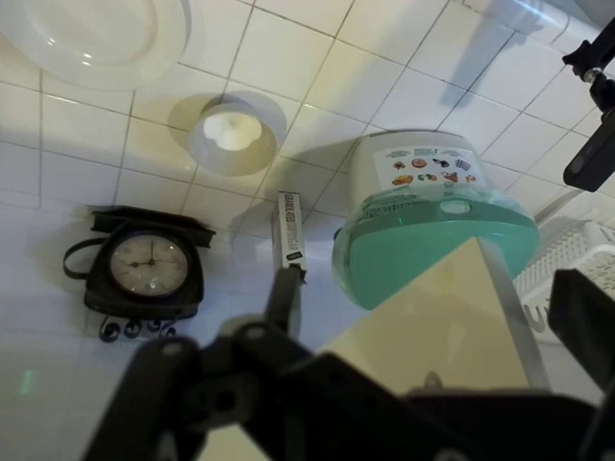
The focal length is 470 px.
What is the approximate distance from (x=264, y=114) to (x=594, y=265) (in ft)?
2.611

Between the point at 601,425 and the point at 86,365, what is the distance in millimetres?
776

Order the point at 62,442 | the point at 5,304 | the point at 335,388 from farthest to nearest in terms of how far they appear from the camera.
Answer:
the point at 5,304 > the point at 62,442 > the point at 335,388

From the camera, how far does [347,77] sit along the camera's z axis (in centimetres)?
66.4

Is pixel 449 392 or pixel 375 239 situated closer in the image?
pixel 449 392

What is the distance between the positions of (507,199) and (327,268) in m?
0.464

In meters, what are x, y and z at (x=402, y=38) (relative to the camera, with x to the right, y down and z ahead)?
(0.127, -0.256, 0.618)

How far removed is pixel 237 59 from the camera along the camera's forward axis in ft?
2.075

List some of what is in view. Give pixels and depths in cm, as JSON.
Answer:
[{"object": "black clock", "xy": [149, 263], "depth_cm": 82.6}]

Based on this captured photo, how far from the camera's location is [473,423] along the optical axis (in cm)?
8.6

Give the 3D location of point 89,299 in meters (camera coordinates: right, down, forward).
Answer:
(-0.342, 0.109, 0.766)

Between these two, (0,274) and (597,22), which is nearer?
(597,22)

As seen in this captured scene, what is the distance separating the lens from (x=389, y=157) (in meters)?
0.699

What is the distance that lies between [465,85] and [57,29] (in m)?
0.538

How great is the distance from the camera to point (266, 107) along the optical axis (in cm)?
69.9

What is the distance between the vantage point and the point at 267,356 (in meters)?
0.106

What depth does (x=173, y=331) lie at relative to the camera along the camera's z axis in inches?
30.96

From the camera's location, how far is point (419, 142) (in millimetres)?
715
